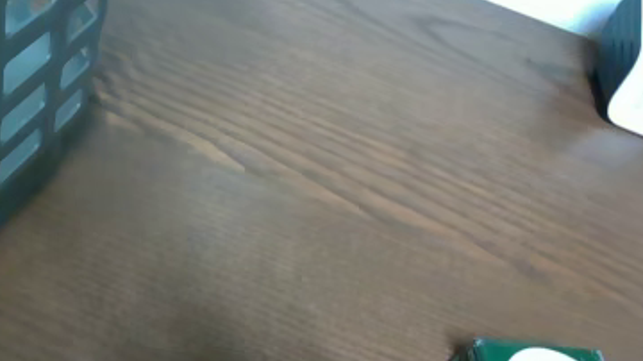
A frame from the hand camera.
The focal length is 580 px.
How far away from the viewer does the point at x=543, y=88 sit?
A. 50.5 cm
B. 85.8 cm
A
If I'm looking through this camera, how far away is the point at x=54, y=204?
A. 270.2 cm
B. 26.1 cm
C. 124.0 cm
D. 56.9 cm
B
Need depth of the point at x=399, y=109 from the camera.
A. 25.5 cm
B. 41.3 cm
B
How far from the camera would you say the point at x=61, y=65 is?
A. 20.5 cm
B. 12.9 cm
A
Camera distance of the point at x=154, y=242?
A. 26.6 cm
B. 13.0 cm
A
